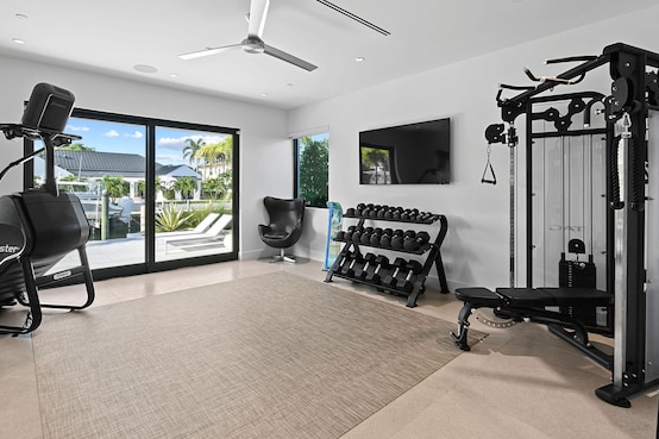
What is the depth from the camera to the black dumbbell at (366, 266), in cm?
448.0
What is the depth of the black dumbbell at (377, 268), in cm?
435.9
